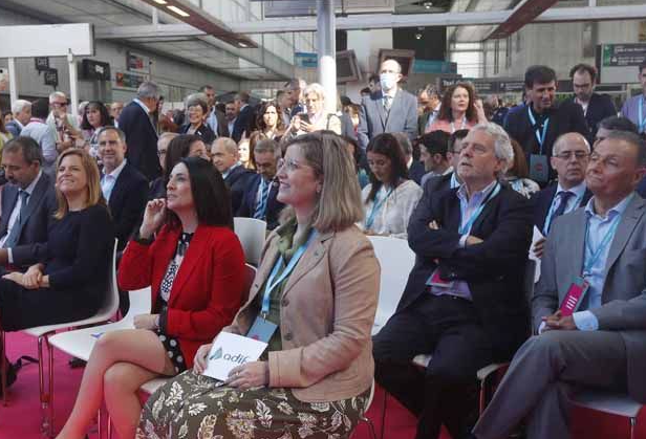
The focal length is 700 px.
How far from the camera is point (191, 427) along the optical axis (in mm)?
1941

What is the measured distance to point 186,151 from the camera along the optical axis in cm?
422

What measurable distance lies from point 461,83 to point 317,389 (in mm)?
3816

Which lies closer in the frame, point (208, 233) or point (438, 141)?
point (208, 233)

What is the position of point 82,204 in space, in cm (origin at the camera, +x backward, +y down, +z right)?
(-327, -7, -114)

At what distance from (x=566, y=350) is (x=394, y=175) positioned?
172 centimetres

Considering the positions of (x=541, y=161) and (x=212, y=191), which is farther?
(x=541, y=161)

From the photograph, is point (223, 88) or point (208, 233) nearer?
point (208, 233)

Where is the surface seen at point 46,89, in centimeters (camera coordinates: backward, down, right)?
(-1578, -296, -630)

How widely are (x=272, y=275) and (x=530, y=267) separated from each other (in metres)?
1.18

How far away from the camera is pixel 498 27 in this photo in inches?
406

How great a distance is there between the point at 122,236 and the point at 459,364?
7.64ft

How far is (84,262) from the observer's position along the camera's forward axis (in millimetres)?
3186

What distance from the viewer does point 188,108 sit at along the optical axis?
6270mm

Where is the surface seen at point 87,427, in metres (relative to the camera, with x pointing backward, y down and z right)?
(-2.45, 0.75, -0.84)

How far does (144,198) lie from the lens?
4183 millimetres

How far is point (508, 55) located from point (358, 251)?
2931 centimetres

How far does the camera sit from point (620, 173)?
2493 mm

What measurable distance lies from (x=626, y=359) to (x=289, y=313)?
3.67 ft

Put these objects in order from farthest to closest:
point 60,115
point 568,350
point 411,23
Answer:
point 411,23, point 60,115, point 568,350

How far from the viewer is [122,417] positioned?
2330 millimetres

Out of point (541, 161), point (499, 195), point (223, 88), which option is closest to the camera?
point (499, 195)

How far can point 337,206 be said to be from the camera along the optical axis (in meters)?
2.18
